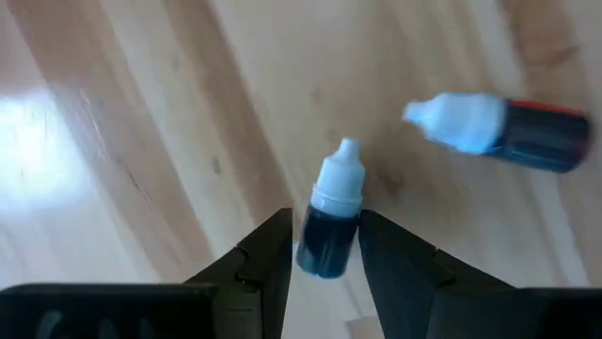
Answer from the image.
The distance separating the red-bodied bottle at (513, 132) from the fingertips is 6.3 centimeters.
